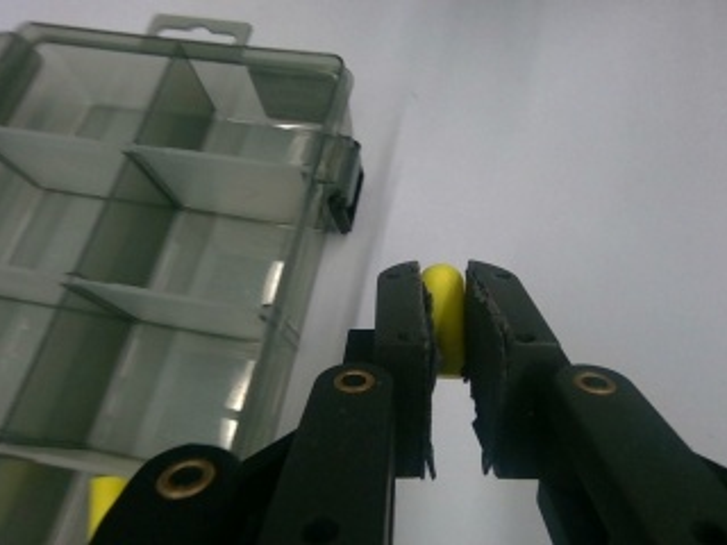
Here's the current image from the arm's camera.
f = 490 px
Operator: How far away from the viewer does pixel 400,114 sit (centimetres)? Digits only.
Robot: 21.9
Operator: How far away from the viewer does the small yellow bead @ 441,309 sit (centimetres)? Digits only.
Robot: 9.2
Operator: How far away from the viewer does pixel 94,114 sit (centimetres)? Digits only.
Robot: 23.2
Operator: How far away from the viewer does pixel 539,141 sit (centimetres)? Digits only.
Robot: 20.6
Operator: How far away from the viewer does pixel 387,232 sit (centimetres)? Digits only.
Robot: 19.8
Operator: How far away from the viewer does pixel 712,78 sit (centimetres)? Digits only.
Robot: 21.1
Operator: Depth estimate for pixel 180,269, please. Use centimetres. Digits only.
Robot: 19.8
